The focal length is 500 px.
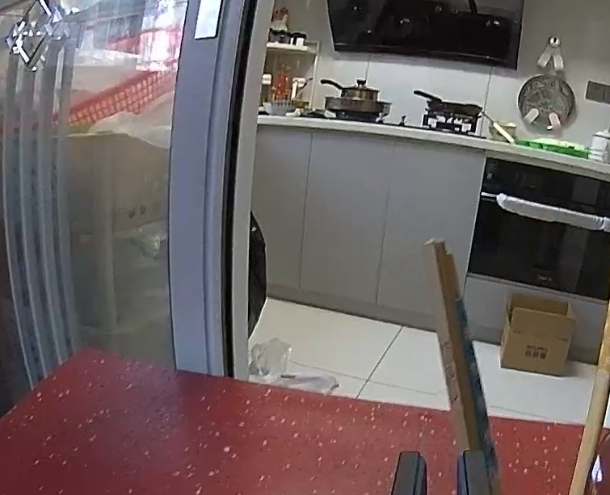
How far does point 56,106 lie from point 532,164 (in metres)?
1.535

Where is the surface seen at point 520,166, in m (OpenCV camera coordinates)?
(0.751, -0.310, 1.656)

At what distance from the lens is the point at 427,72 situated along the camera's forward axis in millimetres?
2190

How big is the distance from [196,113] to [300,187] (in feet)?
5.124

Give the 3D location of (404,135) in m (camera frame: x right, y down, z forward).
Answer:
(0.349, -0.421, 1.798)

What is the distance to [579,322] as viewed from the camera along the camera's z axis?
5.460ft

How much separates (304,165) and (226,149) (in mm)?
1544

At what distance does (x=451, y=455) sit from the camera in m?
0.378

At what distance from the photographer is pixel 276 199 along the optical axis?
6.846 feet

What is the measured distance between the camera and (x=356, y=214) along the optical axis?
6.418ft

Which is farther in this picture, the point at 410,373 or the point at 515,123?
the point at 515,123

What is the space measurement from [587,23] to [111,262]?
7.101 ft

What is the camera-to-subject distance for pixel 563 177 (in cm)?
159.6

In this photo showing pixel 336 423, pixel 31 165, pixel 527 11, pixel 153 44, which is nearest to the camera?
pixel 336 423

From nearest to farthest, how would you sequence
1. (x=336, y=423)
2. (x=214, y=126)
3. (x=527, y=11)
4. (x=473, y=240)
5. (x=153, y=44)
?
1. (x=336, y=423)
2. (x=214, y=126)
3. (x=153, y=44)
4. (x=473, y=240)
5. (x=527, y=11)

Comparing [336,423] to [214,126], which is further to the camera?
[214,126]

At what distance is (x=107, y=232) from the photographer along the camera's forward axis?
68.0 cm

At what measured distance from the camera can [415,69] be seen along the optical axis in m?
2.210

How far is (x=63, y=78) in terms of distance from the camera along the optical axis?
1.937 ft

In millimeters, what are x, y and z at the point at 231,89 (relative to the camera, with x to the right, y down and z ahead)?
(-76, -151, 461)

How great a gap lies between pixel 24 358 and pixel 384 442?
0.639 m

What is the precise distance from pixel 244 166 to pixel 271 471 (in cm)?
30.1

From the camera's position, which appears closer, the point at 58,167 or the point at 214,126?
the point at 214,126
